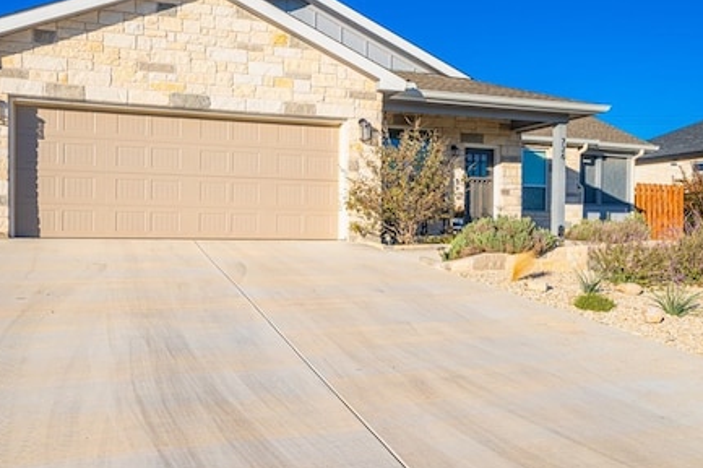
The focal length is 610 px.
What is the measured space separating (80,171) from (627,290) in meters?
7.88

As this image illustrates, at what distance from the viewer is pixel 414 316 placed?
19.2 feet

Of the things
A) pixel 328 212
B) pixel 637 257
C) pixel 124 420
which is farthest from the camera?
pixel 328 212

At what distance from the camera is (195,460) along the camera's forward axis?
2.90m

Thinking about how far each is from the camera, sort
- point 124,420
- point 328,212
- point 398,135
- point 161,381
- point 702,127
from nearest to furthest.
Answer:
1. point 124,420
2. point 161,381
3. point 328,212
4. point 398,135
5. point 702,127

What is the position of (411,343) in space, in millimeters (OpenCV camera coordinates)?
(477, 886, 5005)

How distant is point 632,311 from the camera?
6.59 metres

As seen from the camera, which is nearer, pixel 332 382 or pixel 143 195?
pixel 332 382

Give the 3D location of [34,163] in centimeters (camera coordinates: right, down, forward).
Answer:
(-488, -109, 900)

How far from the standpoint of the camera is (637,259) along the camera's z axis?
8.18 m

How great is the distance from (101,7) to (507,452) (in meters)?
8.90

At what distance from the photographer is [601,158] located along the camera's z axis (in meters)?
19.4

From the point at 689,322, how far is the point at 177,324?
485cm

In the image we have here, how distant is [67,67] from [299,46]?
12.6ft

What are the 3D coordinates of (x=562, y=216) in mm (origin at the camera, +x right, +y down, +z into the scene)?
(4557, -378, 13684)

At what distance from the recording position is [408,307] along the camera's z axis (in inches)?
241

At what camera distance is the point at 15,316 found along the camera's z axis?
16.4 ft

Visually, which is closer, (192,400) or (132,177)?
(192,400)

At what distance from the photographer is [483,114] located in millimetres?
13076

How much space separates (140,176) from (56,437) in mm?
7105

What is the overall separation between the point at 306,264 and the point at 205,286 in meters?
1.90

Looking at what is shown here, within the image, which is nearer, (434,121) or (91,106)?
(91,106)

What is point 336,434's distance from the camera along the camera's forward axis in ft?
10.8
